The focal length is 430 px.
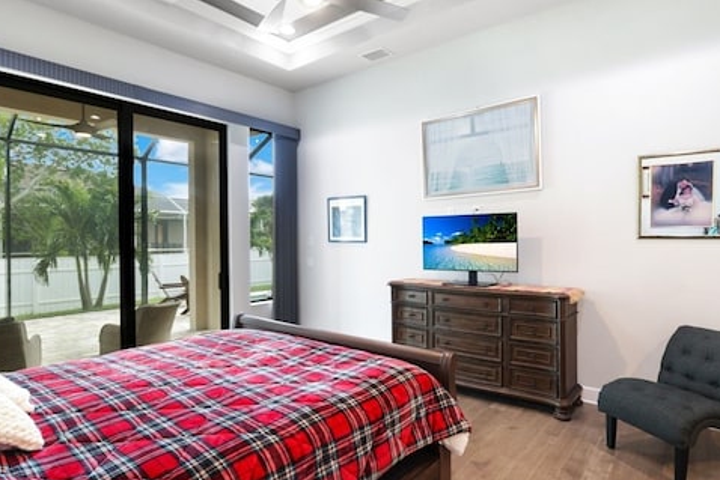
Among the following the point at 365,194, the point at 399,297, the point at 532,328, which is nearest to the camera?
the point at 532,328

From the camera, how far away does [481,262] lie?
11.7 feet

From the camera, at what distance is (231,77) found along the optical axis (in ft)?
15.4

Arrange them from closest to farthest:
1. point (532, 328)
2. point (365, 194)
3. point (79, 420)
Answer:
point (79, 420)
point (532, 328)
point (365, 194)

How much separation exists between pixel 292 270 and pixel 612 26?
393 cm

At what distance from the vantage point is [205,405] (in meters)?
1.57

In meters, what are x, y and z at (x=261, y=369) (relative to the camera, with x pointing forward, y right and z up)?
(2.01, -0.46, -0.60)

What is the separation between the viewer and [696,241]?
2.90 m

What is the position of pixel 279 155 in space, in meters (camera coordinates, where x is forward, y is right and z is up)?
(5.17, -0.95, 1.00)

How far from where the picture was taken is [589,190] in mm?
3332

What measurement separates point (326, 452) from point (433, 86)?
11.9 feet

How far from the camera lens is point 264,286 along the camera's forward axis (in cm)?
513

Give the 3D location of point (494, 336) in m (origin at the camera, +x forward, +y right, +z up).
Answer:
(3.32, 1.05, -0.75)

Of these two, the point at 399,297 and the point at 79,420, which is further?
the point at 399,297

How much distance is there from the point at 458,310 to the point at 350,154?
2.27 m

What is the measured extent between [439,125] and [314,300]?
2.52m

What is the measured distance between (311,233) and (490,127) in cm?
248

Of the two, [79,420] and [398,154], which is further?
[398,154]

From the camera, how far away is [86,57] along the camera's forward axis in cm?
360

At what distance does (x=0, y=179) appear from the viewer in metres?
3.26

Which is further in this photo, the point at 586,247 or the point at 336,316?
the point at 336,316

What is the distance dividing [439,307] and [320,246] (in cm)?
201

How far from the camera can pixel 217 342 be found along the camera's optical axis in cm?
252
